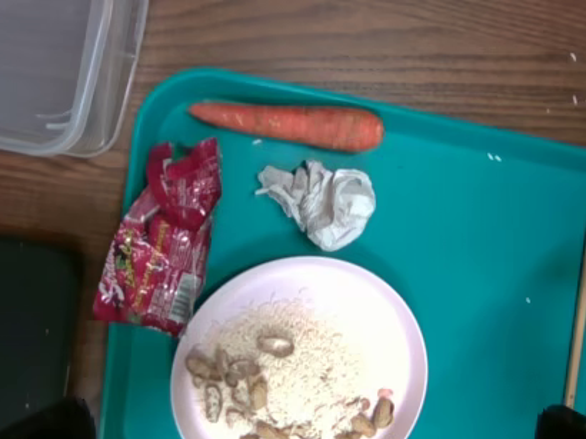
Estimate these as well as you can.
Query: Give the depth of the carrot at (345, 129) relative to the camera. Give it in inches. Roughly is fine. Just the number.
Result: 12
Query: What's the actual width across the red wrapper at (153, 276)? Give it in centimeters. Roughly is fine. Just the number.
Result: 6
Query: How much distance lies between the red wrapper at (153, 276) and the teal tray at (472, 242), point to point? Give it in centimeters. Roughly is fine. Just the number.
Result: 24
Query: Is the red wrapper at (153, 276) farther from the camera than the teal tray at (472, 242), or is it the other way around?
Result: teal tray
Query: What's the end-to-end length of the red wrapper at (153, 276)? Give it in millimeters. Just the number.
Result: 114
